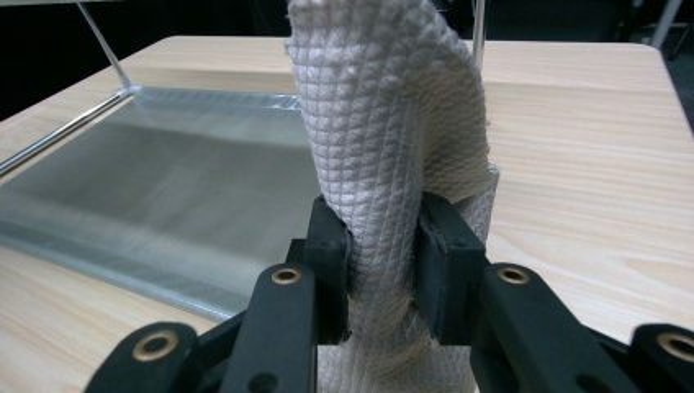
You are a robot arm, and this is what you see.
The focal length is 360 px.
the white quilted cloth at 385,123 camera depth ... 71 mm
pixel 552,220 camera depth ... 246 mm
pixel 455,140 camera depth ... 90 mm
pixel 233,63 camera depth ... 550 mm
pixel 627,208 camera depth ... 244 mm
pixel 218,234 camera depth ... 280 mm
